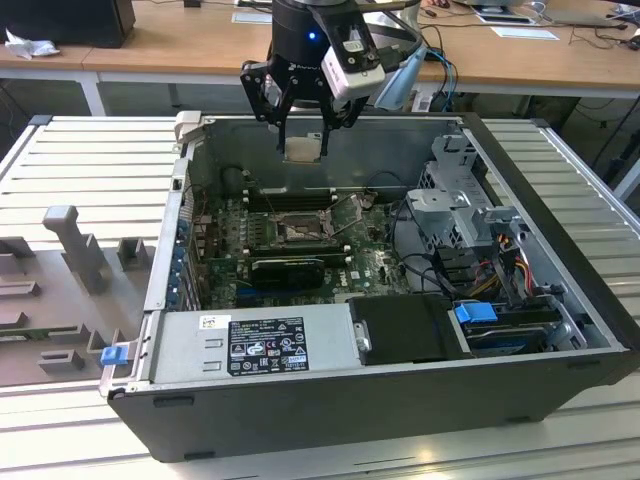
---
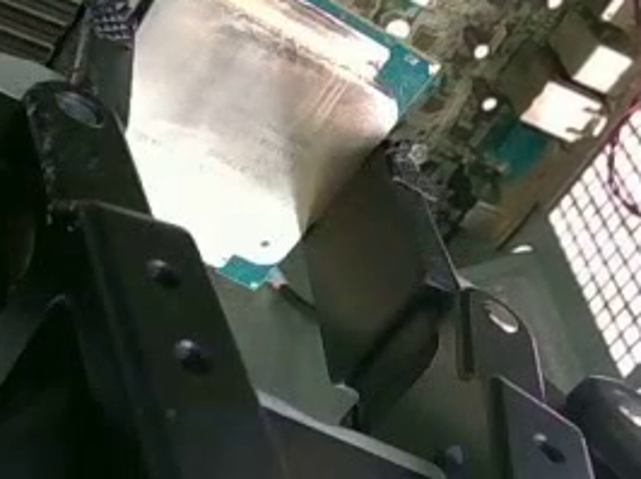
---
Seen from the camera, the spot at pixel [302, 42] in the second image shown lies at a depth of 0.141 meters.
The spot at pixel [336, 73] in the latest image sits 0.145 meters from the camera.
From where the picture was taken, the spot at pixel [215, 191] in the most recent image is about 0.146 meters away.
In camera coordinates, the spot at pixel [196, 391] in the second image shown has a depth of 0.075 meters.
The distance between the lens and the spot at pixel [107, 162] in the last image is 0.102 meters.
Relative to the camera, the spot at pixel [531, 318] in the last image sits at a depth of 0.317 meters.
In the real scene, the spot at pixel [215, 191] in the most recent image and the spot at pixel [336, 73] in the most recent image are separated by 0.025 meters, point to point.
